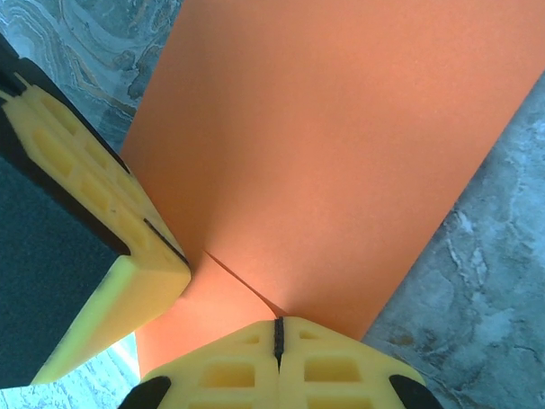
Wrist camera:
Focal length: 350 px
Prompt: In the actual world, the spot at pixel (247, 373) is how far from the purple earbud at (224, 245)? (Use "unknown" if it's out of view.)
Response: unknown

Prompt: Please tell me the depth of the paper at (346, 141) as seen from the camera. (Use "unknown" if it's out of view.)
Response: approx. 8.8cm

